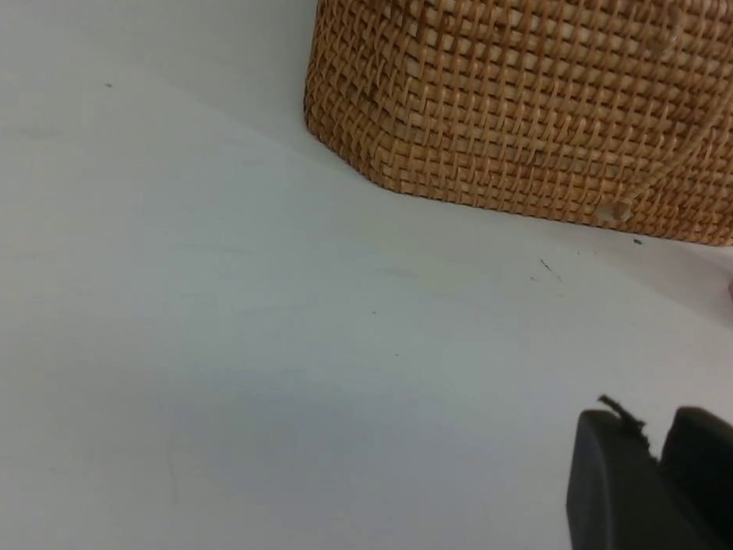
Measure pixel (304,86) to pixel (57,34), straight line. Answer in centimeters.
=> 12.2 centimetres
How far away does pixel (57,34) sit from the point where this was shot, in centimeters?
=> 34.6 centimetres
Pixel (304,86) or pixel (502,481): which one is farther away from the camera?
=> pixel (304,86)
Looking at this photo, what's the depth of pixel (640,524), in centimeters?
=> 8.0 centimetres
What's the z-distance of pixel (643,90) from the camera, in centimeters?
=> 28.9 centimetres
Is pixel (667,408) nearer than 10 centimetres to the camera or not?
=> no
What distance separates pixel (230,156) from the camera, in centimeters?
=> 31.6 centimetres
